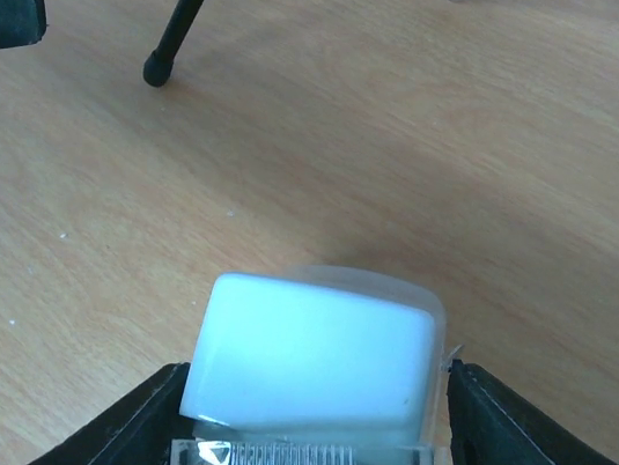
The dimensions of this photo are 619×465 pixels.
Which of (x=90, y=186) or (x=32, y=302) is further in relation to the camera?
(x=90, y=186)

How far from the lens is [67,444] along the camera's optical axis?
62 millimetres

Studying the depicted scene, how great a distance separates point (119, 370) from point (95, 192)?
4.77 inches

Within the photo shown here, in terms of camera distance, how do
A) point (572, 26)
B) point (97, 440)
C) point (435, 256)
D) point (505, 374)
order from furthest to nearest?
point (572, 26), point (435, 256), point (505, 374), point (97, 440)

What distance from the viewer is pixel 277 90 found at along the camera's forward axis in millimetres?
322

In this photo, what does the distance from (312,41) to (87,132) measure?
0.177m

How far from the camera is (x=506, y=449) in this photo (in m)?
0.068

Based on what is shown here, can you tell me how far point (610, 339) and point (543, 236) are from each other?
0.218 feet

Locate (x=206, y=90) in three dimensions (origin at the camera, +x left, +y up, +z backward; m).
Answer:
(0.074, 0.102, -0.329)

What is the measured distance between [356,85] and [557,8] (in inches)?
6.15

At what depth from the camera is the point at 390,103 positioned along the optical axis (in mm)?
309

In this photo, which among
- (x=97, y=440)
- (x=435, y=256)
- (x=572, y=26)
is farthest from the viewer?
(x=572, y=26)

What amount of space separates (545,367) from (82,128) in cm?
34.0

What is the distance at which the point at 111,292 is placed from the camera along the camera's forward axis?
0.946 ft

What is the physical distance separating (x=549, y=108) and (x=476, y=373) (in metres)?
0.269

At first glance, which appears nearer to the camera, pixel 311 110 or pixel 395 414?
pixel 395 414

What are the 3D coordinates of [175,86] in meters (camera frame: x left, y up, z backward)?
(0.098, 0.107, -0.333)

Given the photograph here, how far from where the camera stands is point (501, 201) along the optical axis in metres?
0.278

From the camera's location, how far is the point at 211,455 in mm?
67

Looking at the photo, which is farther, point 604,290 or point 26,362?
point 26,362

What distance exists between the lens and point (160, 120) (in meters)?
0.325

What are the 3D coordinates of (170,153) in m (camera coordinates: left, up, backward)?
(0.096, 0.055, -0.315)

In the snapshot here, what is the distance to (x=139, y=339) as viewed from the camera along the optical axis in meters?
0.277
